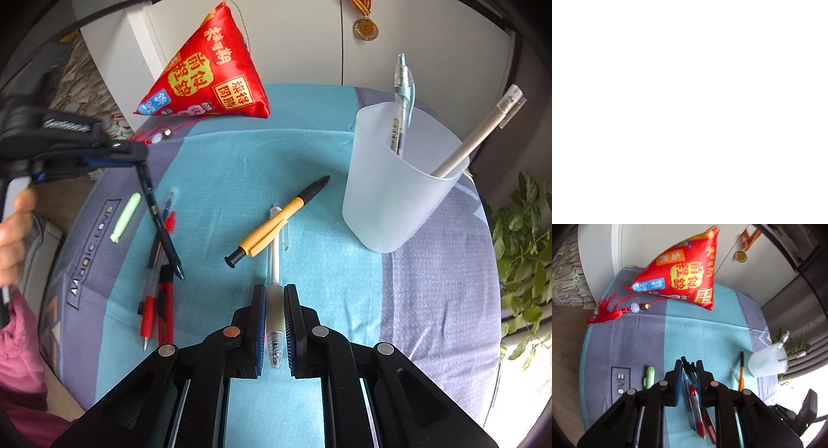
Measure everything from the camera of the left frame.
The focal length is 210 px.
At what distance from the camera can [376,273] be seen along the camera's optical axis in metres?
0.154

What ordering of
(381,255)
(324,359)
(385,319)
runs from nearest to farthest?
(324,359) < (385,319) < (381,255)

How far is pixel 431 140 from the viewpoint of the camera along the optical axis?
0.104 metres

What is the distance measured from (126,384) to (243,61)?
340 mm

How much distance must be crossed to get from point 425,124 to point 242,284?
0.605 feet

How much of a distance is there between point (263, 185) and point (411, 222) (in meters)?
0.142

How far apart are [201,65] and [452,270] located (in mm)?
367

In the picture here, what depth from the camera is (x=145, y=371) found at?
5.2cm

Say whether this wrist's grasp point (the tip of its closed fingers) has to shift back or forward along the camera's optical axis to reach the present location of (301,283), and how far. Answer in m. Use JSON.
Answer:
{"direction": "forward", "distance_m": 0.030}

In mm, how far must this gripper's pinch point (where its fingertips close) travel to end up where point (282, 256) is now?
36

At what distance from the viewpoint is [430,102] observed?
402 mm

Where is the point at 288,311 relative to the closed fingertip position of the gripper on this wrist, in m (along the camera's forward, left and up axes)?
(-0.033, -0.006, 0.001)

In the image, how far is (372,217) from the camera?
13.6 centimetres

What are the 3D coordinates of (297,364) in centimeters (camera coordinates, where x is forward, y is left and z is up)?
(6.8, -0.9, -4.8)

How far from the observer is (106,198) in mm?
247

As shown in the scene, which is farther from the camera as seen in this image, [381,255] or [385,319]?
[381,255]

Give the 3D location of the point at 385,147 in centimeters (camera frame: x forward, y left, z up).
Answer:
(8.7, -5.5, 4.3)

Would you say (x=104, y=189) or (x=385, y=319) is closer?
(x=385, y=319)

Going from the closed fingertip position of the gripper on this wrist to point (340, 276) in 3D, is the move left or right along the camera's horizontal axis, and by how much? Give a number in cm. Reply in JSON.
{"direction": "right", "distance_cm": 5.1}

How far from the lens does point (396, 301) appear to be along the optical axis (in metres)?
0.139

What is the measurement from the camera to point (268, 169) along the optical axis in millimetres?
220

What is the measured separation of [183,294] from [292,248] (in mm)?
101

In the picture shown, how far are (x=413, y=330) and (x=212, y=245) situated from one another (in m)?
0.184

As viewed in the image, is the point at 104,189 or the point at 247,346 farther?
the point at 104,189

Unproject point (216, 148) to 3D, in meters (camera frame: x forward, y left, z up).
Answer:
(0.251, 0.074, 0.113)

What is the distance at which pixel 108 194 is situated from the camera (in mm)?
251

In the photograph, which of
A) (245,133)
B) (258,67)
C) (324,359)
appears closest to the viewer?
(324,359)
